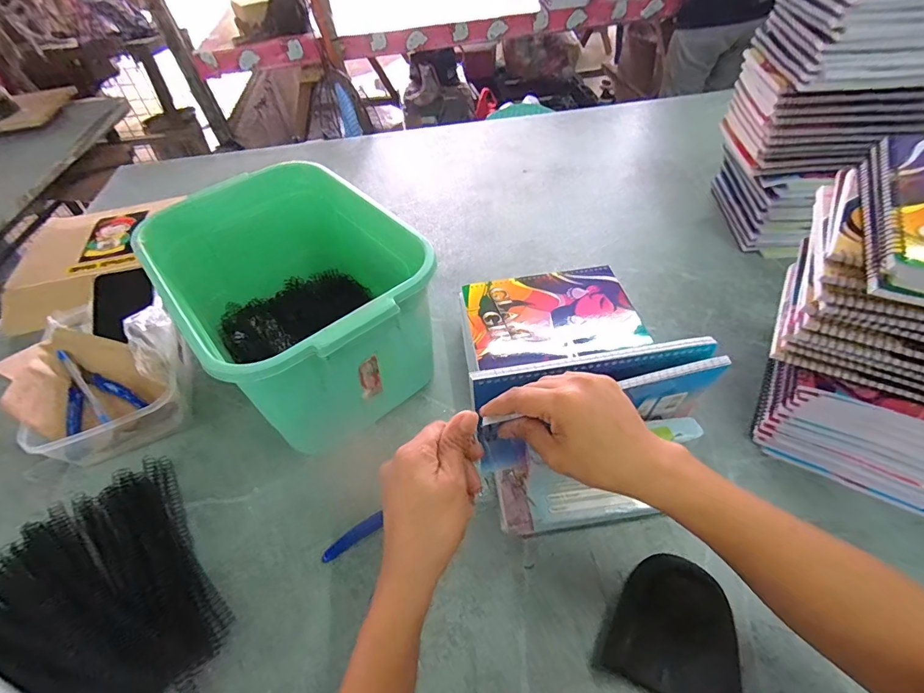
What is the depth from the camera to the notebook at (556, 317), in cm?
52.0
